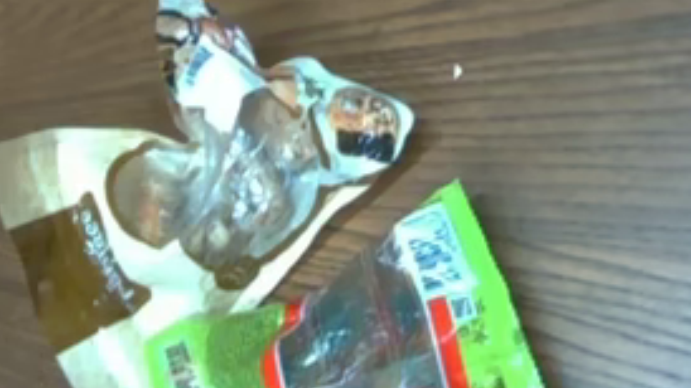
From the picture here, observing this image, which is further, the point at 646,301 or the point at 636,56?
the point at 636,56

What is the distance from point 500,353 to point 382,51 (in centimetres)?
18.0

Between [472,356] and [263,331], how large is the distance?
0.104 metres

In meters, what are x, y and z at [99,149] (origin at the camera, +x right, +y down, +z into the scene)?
(-0.136, -0.025, 0.446)

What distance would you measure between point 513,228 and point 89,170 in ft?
0.744

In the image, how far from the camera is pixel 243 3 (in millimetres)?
491

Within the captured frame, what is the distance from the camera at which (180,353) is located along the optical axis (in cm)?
42.1

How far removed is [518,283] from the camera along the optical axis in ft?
1.209

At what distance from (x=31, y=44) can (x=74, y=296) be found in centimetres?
23.4

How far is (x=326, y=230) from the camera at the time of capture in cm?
42.0

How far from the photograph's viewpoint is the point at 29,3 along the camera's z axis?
59.1 cm

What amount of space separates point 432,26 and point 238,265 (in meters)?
0.162

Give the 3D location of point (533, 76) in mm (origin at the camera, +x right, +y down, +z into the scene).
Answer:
(89, -57, 391)

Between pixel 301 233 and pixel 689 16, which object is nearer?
pixel 689 16

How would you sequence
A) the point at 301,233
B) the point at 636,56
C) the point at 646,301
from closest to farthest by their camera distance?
1. the point at 646,301
2. the point at 636,56
3. the point at 301,233

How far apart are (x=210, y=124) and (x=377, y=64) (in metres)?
0.094

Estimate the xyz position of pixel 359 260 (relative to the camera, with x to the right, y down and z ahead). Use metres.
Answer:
(0.006, 0.029, 0.376)

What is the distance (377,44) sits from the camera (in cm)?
43.8

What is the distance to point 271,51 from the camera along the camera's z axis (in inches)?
18.51

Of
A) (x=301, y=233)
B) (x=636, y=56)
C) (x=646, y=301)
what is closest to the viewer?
(x=646, y=301)

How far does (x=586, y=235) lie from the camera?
14.20 inches

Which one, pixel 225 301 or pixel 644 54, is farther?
pixel 225 301

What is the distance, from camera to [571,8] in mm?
392
